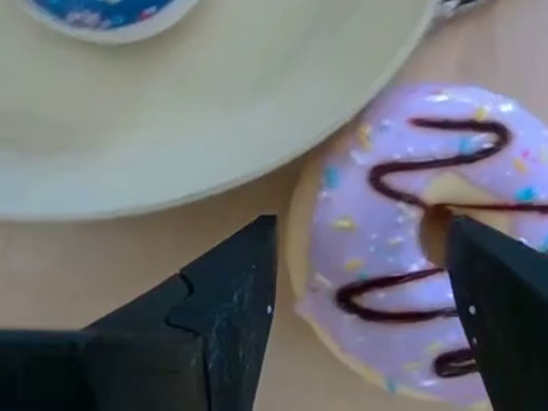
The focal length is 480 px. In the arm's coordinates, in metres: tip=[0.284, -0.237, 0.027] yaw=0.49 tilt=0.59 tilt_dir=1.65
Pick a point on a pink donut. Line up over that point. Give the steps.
Pink donut: at (403, 276)
Going straight down, the gripper lands at: (339, 234)
Offset right in the image ~ 0.016 m
Offset up in the image ~ -0.010 m
Image right, in the arm's axes = (cos(yaw), sin(yaw)) = (cos(0.49), sin(0.49)) = (0.882, 0.471)
Image up, in the arm's axes = (-sin(yaw), cos(yaw)) = (-0.471, 0.882)
Move = offset right * image right + offset up * image up = 0.016 * (0.882, 0.471) + (-0.010) * (-0.471, 0.882) = (0.019, -0.001) m
Target = tip + move = (0.284, -0.237) + (0.019, -0.001) = (0.303, -0.238) m
Length of the move = sqrt(0.019**2 + (-0.001)**2) = 0.019 m
Lined up before the move (within 0.02 m)? 0.019 < 0.02, so yes
